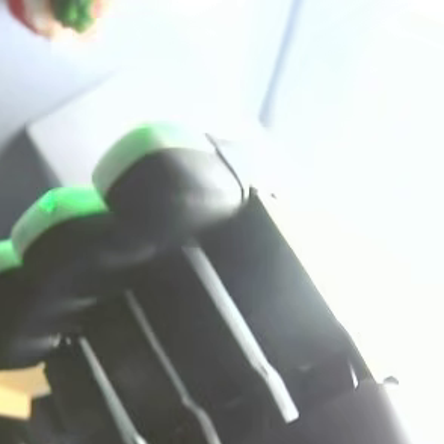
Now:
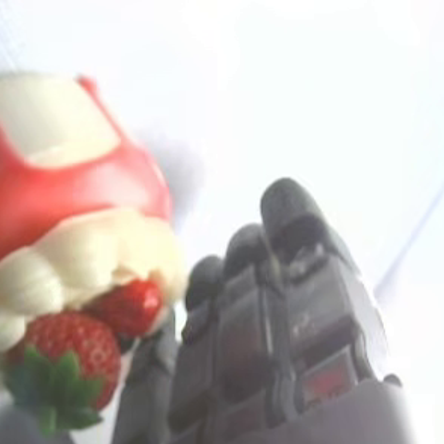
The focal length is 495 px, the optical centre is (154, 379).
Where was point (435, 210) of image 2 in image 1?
[282, 46]
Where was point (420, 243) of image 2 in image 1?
[276, 78]
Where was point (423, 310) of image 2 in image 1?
[284, 139]
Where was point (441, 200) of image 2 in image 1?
[284, 37]
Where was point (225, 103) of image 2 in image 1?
out of view
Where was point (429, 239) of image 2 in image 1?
[281, 73]
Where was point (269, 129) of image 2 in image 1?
out of view
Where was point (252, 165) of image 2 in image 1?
out of view
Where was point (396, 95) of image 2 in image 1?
out of view
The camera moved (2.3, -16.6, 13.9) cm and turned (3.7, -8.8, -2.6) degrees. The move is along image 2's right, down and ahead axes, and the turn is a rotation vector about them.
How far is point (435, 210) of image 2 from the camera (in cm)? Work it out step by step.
In image 1: (282, 46)
Lens distortion: small
Corrected for the turn = (282, 46) rotated by (-3.7, 8.8, 2.6) degrees = (375, 82)
Shift in y = 82 − 210 = -128 px
Pixels from centre = 82 − 379 = -297 px
Depth = (focal length × move down − pixels from centre × move ahead) / shift = (495 × (-16.6) − (-297) × 13.9) / (-128) = (-8217 − (-4128.3)) / (-128) = -4088.7 / (-128) = 31.9 cm
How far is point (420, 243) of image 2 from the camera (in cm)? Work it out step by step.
In image 1: (276, 78)
Lens distortion: small
Corrected for the turn = (276, 78) rotated by (-3.7, 8.8, 2.6) degrees = (368, 113)
Shift in y = 113 − 243 = -130 px
Pixels from centre = 113 − 379 = -266 px
Depth = (focal length × move down − pixels from centre × move ahead) / shift = (495 × (-16.6) − (-266) × 13.9) / (-130) = (-8217 − (-3697.4)) / (-130) = -4519.6 / (-130) = 34.8 cm
